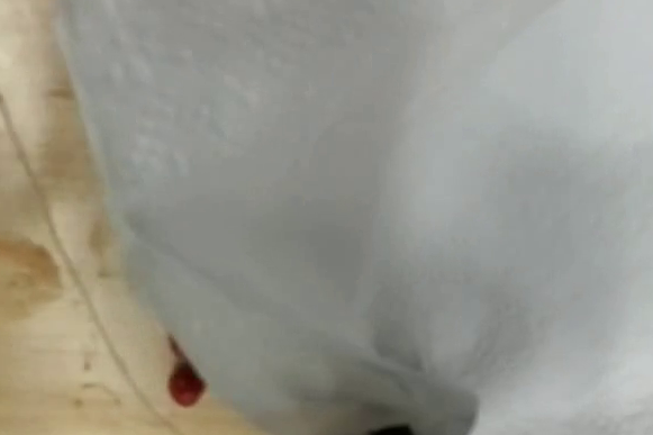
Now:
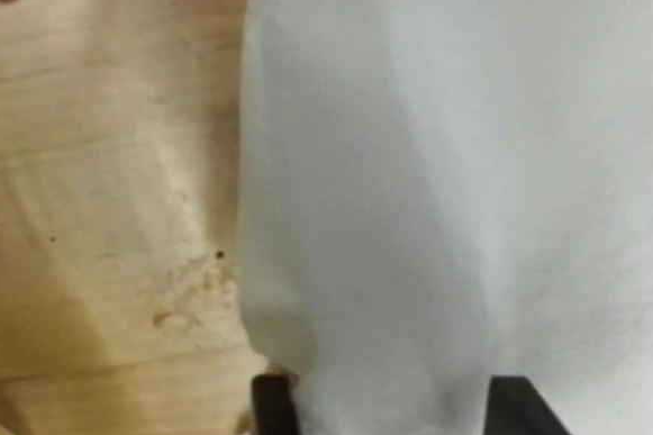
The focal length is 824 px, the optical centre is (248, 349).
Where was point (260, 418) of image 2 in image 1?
on the gripper
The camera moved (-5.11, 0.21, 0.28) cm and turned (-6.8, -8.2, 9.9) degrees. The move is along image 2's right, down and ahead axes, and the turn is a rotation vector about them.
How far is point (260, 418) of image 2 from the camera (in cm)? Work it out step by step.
Match in image 1: it moves with the camera, so can't triangulate
Estimated depth ≈ 15.0 cm
